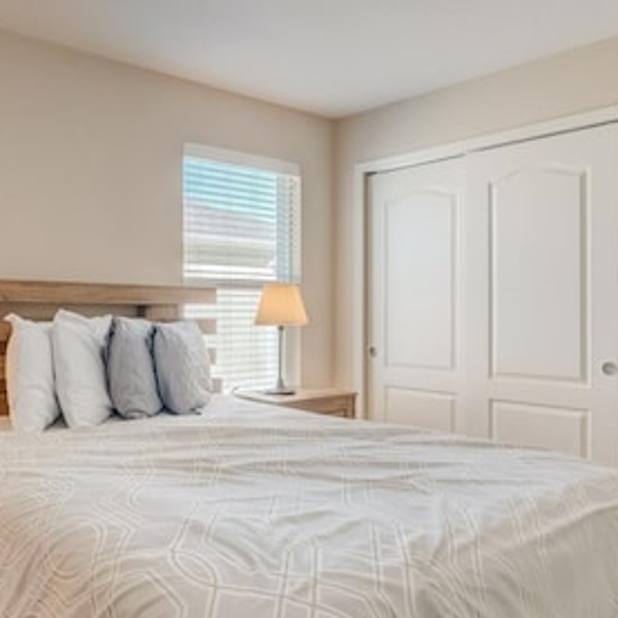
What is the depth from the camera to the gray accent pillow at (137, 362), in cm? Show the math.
Edge pixels: (126, 317), (137, 418)
Actual span across the line of sight ≈ 40.3 cm
Span in pixels = √((137 − 126)² + (418 − 317)²) = 102 px
Focal length ≈ 660 px
Depth = focal length × actual span ÷ span in pixels = 660 × 40.3 ÷ 102 = 260.8 cm
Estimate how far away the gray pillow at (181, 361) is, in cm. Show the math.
Edge pixels: (177, 320), (186, 414)
Actual span across the line of sight ≈ 38.9 cm
Span in pixels = √((186 − 177)² + (414 − 320)²) = 94 px
Depth = focal length × actual span ÷ span in pixels = 660 × 38.9 ÷ 94 = 273.1 cm
